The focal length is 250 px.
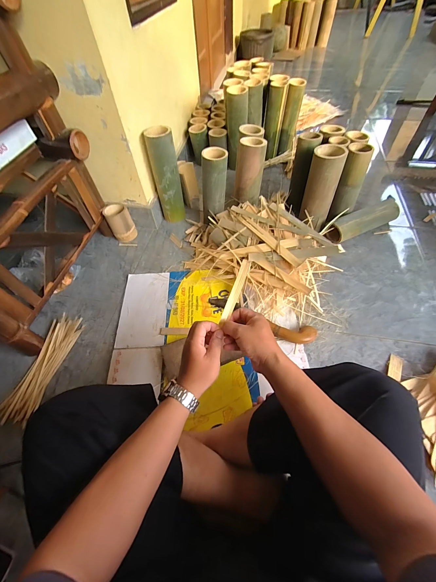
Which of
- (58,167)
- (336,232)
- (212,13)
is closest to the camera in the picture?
(58,167)

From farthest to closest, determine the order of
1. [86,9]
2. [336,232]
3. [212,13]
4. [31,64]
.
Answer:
[212,13] > [336,232] > [31,64] > [86,9]

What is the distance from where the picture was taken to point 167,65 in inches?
38.58

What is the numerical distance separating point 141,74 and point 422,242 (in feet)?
3.79

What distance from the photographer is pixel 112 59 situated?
64.5 cm

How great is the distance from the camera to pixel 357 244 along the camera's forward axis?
950 millimetres

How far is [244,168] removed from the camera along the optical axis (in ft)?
2.94

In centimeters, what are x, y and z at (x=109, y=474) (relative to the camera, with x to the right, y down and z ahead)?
(-14.4, 24.3, 33.1)

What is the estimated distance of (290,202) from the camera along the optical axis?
40.02 inches

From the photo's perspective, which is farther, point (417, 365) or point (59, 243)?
point (59, 243)

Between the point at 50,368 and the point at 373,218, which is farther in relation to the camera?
the point at 373,218

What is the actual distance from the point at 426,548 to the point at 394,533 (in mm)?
24

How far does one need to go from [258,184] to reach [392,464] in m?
0.87

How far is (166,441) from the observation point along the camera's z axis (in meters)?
0.38

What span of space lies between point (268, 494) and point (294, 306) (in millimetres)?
480

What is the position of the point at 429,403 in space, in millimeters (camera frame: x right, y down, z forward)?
(501, 265, 592)

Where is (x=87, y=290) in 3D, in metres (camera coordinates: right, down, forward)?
(-0.450, -0.003, 0.866)

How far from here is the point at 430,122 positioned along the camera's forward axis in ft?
5.35

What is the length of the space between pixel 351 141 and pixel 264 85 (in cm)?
54.6

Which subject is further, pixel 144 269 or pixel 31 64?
pixel 144 269

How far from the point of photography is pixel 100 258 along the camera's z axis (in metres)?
0.95

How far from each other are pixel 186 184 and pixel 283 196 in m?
0.42

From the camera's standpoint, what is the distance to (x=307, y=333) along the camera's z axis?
0.70 m
